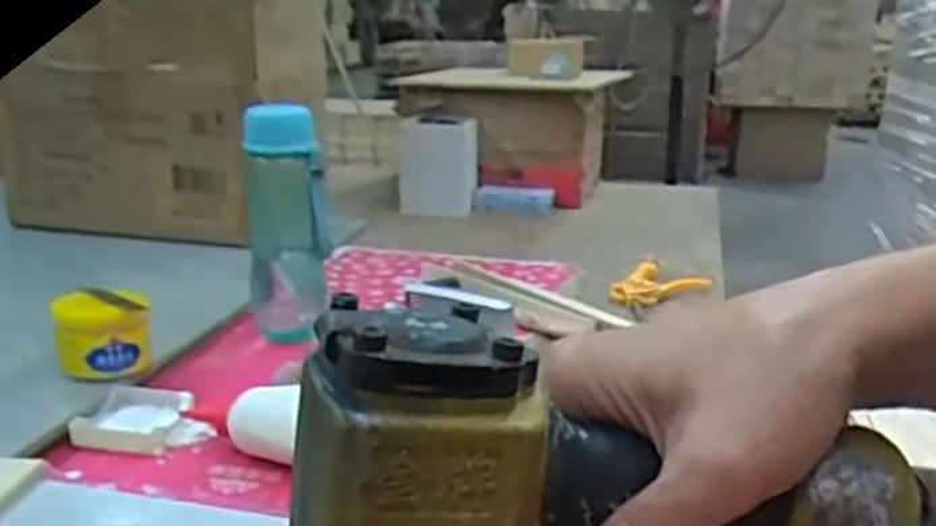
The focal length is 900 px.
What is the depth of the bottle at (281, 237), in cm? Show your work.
Edge pixels: (281, 102), (294, 342)
Real span: about 24.3 cm
Span in the image = sqrt((294 - 281)^2 + (342 - 102)^2) = 240 px
Depth = focal length * real span / span in the image = 900 * 24.3 / 240 = 91.1 cm
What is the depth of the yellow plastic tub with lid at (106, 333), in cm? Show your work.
Edge pixels: (54, 332), (150, 332)
Real span: about 8.4 cm
Span in the image = 150 - 54 = 96 px
Depth = focal length * real span / span in the image = 900 * 8.4 / 96 = 78.8 cm
